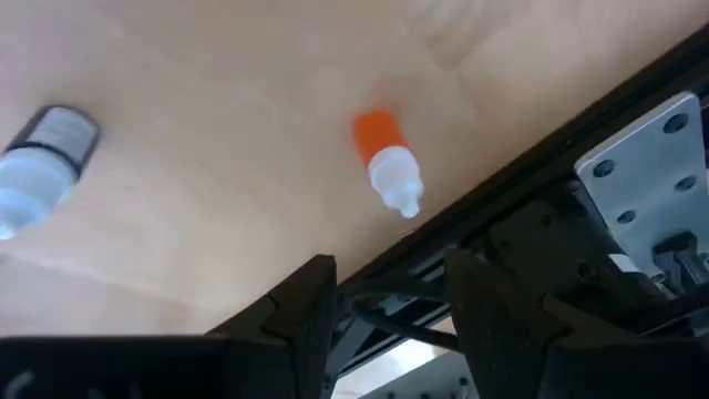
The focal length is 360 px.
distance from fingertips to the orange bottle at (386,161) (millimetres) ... 37
